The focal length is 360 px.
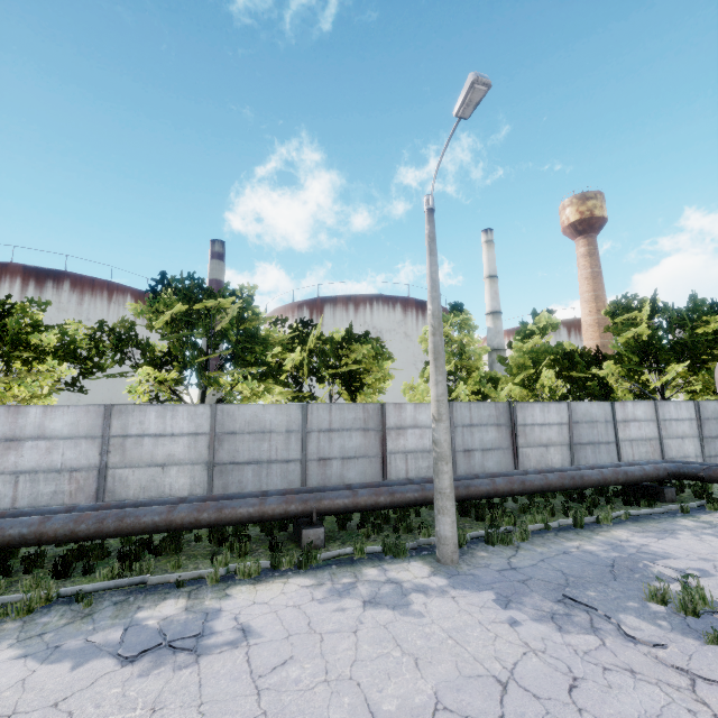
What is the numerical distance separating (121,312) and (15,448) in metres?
75.3

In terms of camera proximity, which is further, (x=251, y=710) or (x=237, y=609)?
(x=237, y=609)

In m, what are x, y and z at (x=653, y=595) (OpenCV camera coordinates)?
(5.08, 4.08, 6.20)

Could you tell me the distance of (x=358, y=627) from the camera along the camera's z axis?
5641mm

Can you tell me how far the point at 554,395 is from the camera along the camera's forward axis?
19109mm

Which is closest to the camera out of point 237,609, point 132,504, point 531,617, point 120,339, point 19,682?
point 19,682

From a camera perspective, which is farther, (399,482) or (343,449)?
(343,449)

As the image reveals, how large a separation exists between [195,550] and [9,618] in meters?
3.52

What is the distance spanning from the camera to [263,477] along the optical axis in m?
11.6

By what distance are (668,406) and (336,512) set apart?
1834 centimetres

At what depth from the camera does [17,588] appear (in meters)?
7.18

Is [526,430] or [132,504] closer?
[132,504]

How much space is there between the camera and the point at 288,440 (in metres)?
12.0

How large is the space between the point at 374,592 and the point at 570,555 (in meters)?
4.87

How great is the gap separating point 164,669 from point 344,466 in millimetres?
7988

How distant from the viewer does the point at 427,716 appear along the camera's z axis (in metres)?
3.96

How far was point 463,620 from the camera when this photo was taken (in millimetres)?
5773

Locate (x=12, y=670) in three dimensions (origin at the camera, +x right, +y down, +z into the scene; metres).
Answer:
(-4.64, 4.17, 4.81)

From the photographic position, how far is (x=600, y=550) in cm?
861

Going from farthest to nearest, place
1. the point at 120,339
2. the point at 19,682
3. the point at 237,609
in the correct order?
the point at 120,339 → the point at 237,609 → the point at 19,682

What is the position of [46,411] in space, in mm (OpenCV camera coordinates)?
(-8860, 1479, 10180)

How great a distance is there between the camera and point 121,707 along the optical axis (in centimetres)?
416

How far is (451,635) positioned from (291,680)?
2.41 meters
